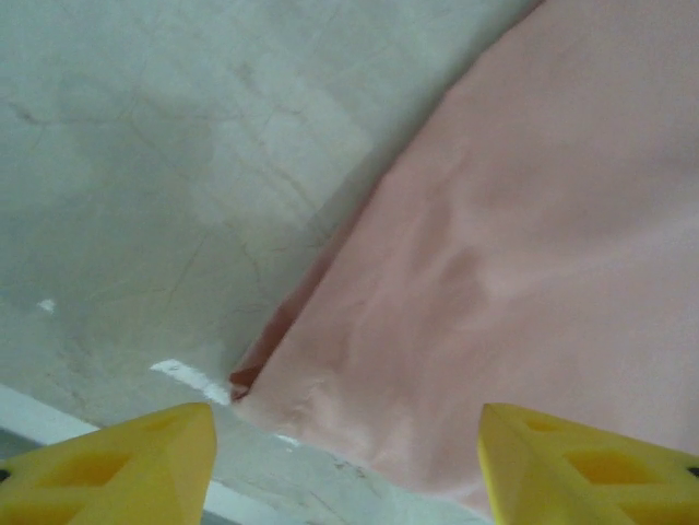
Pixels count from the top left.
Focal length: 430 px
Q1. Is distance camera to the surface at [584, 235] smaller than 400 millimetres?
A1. Yes.

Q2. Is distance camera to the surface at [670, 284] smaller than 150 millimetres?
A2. No.

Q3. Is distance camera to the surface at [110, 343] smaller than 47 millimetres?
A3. No.

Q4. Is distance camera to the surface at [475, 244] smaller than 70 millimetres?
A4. No.

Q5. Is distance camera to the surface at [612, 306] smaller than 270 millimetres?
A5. Yes.

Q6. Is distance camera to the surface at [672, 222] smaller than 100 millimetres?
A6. No.

